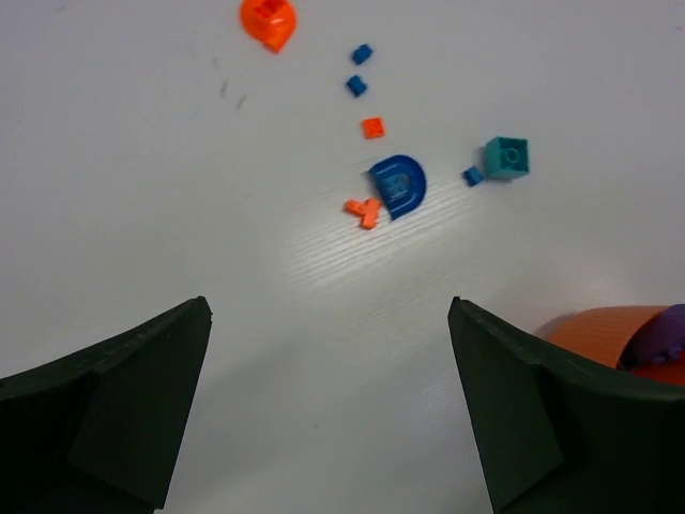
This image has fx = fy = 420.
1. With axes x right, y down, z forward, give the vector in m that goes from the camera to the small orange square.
(0.024, -0.109, 0.357)
